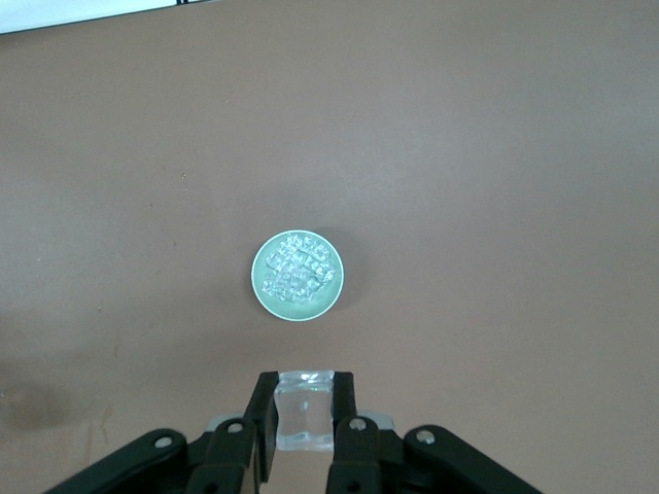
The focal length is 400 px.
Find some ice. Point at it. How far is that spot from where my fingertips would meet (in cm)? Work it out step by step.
Where the fingertips would meet: pixel (305, 393), depth ≈ 16.4 cm
Ice: pixel (303, 393), depth ≈ 15.7 cm
Forward = object depth - fingertip depth = 15.7 - 16.4 = -0.7 cm
Right of the fingertips ≈ -0.1 cm
Down from the fingertips ≈ -0.2 cm
Straight-line distance = sqrt(forward^2 + right^2 + down^2) = sqrt((-0.7)^2 + (-0.1)^2 + (-0.2)^2) = 0.7 cm
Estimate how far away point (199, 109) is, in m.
0.609
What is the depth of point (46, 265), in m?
0.618
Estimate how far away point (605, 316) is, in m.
0.652
